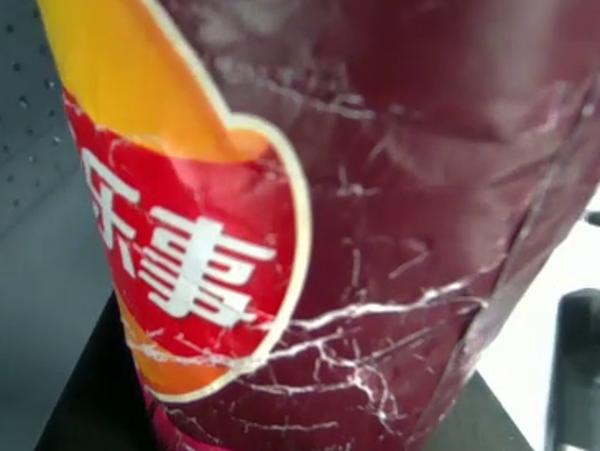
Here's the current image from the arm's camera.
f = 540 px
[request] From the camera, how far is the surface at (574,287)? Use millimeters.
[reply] 567 millimeters
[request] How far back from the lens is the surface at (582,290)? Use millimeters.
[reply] 566 millimeters
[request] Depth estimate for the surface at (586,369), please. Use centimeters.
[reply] 50.5 centimeters
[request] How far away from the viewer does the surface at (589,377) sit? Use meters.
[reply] 0.498 meters
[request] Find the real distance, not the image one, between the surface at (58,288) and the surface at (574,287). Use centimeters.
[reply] 48.0 centimeters
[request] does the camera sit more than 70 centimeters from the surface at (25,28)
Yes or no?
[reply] No
